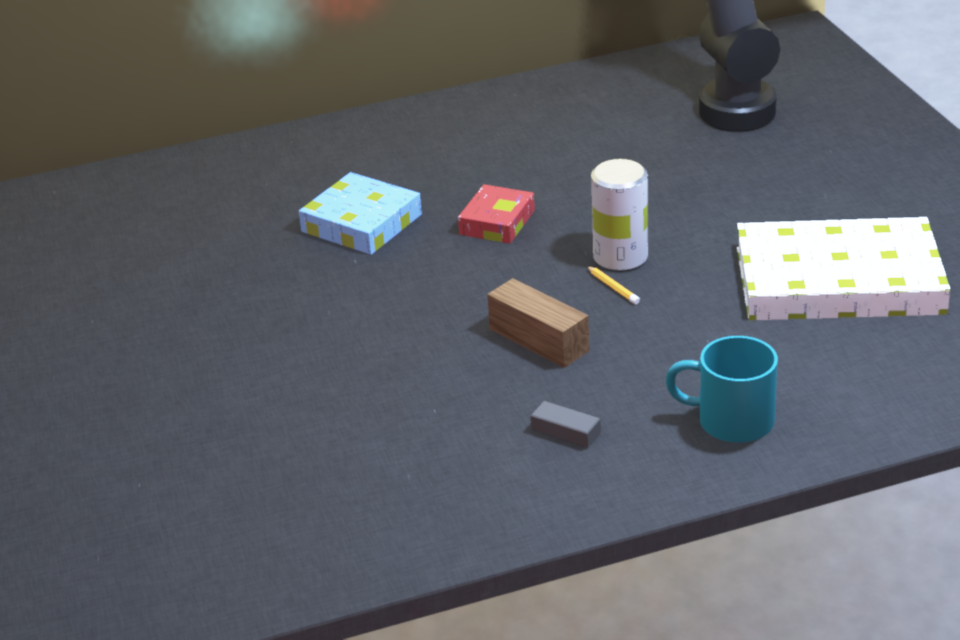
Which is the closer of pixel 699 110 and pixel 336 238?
pixel 336 238

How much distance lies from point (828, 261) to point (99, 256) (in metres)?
0.900

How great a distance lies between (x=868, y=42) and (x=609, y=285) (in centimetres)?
243.3

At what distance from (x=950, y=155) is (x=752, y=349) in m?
0.597

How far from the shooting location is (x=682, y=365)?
191.0 cm

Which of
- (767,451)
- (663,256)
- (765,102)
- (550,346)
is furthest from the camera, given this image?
(765,102)

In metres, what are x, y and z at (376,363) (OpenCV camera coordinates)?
(-0.118, 0.049, 2.061)

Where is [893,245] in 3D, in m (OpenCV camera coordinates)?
(0.487, -0.088, 2.136)

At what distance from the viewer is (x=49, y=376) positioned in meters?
2.077

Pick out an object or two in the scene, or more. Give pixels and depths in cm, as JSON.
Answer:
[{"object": "can", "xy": [619, 215], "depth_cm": 213.7}, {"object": "block", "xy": [538, 322], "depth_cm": 203.0}]

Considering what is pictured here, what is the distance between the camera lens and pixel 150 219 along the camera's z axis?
2.349 metres

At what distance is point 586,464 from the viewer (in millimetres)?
1893

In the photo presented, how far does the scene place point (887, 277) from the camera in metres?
2.082

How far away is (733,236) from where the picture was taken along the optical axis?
2.236 meters

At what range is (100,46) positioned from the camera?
239.6 cm

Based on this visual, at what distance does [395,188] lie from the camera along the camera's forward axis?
7.591 ft

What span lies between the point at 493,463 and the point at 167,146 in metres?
0.845

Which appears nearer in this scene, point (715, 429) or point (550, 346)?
point (715, 429)
